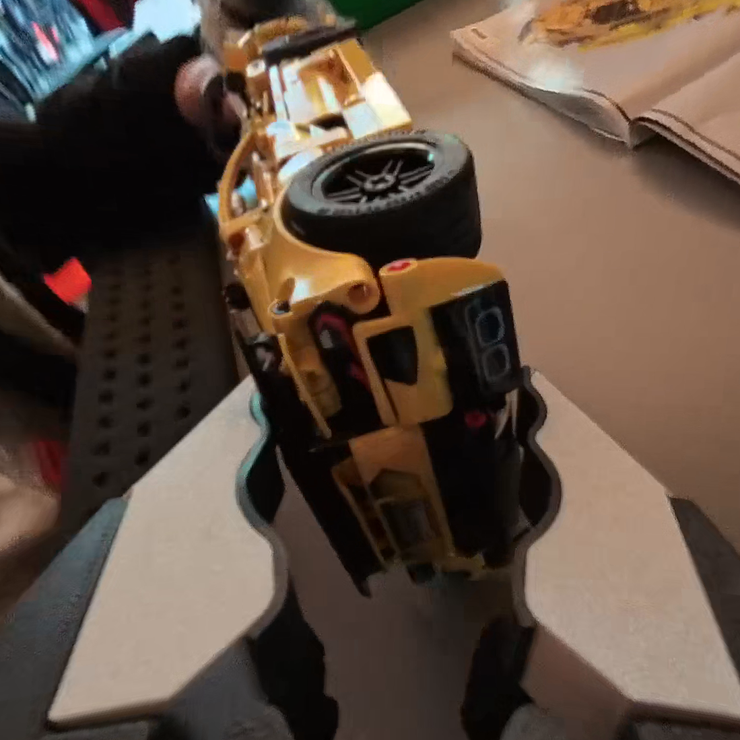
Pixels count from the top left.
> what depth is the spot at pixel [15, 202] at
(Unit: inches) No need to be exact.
about 18 in
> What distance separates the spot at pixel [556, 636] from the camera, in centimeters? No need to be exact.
about 6 cm
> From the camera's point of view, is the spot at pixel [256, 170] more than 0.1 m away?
yep
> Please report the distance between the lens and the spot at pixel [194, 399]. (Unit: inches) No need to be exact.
about 12 in
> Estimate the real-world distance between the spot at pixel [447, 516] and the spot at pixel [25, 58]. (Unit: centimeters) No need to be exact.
about 552 cm
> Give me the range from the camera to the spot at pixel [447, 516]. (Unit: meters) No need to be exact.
about 0.12 m
